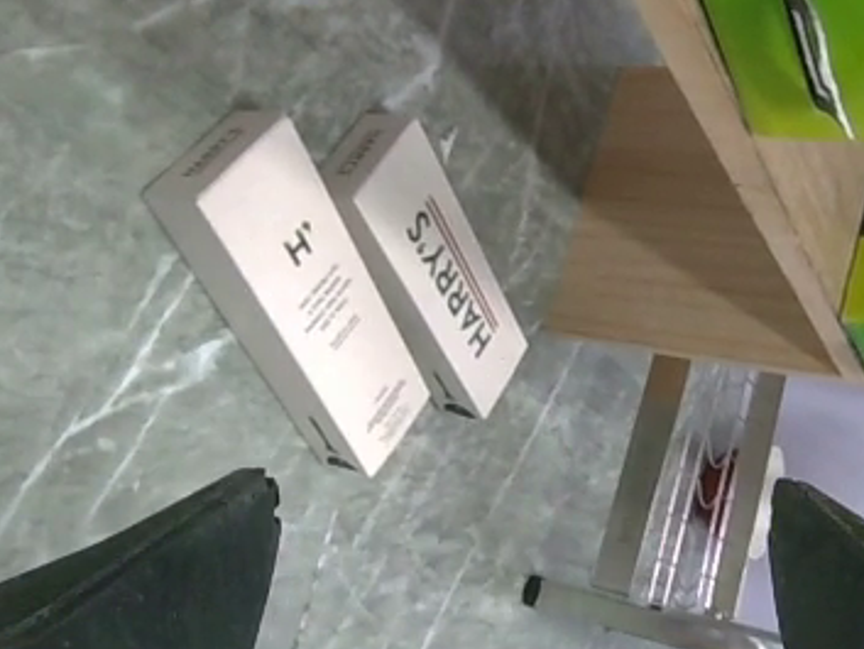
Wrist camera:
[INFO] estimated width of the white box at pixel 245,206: 6.1 cm
